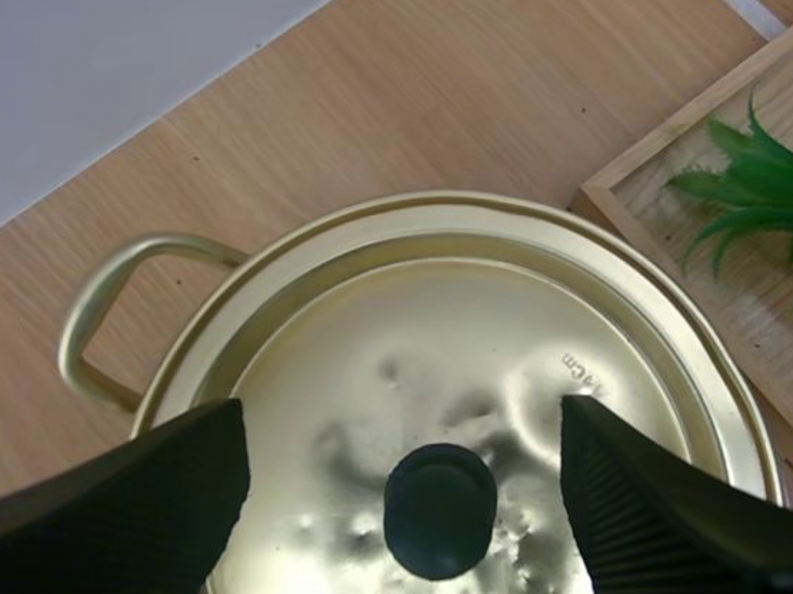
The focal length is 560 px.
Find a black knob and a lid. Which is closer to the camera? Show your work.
Black knob: pixel (440, 490), depth: about 11.8 cm
Lid: pixel (409, 323), depth: about 15.8 cm
Depths: 11.8 < 15.8
Closer: black knob
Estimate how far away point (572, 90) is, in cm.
24.9
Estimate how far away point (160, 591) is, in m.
0.085
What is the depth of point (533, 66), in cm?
25.1
